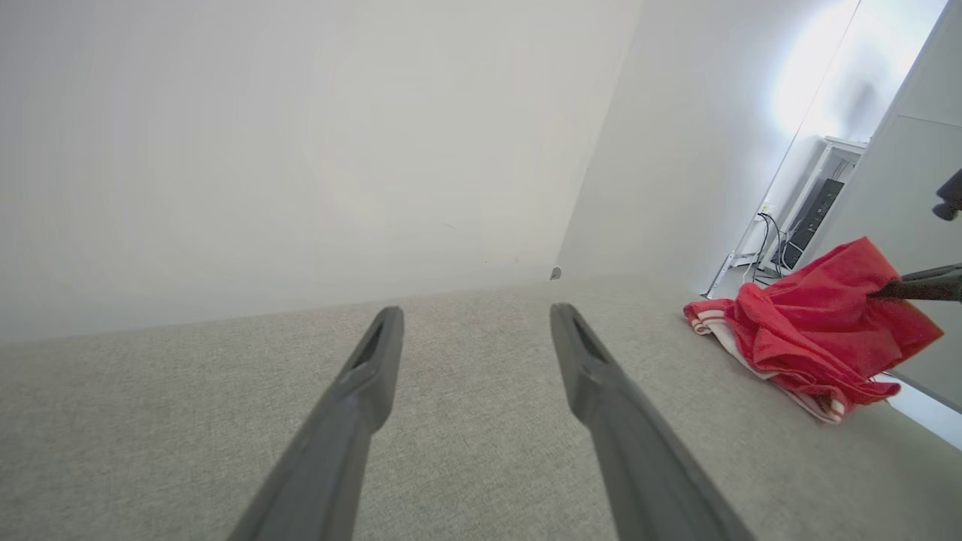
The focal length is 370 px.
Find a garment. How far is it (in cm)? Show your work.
Position in the image: (813, 335)
Opposite edges: (789, 275), (855, 405)
Size in the image = √((855 - 789)² + (405 - 275)²) = 146 px
Physical size ≈ 14.5 cm
Depth = focal length · physical size / size in the image = 370 · 14.5 / 146 = 36.7 cm
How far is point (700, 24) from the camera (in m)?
0.662
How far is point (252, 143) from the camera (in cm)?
34.6
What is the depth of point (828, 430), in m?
0.283
